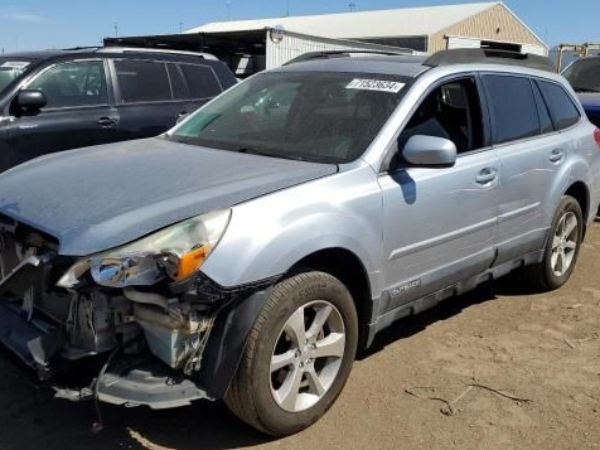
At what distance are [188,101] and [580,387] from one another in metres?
5.04

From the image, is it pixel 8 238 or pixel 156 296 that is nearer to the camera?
pixel 156 296

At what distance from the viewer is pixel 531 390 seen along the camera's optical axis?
12.2 feet

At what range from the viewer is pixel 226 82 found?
25.4ft

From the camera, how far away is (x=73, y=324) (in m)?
2.76

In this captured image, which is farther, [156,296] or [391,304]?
[391,304]

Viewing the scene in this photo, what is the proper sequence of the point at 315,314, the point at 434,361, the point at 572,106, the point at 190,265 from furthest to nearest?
the point at 572,106 > the point at 434,361 > the point at 315,314 > the point at 190,265

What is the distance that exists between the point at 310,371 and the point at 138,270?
103cm

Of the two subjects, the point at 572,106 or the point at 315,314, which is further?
the point at 572,106

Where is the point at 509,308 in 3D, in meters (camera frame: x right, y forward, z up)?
(1.59, 5.01, -0.63)

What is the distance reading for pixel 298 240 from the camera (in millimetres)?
2915

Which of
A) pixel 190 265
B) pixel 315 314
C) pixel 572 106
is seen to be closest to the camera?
pixel 190 265

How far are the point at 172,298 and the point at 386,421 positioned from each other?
1.37 metres

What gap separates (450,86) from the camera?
4133 millimetres

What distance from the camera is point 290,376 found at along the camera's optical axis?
305 centimetres

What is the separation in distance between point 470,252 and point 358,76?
1292 mm

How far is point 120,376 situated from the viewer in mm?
2651

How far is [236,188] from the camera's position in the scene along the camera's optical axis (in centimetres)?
298

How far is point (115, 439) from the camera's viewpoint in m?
3.03

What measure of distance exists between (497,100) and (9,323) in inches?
130

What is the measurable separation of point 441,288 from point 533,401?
801mm

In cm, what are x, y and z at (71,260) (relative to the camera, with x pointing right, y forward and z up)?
(-93, 264, -14)

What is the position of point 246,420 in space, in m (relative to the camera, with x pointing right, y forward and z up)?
(-0.24, 2.92, -0.88)
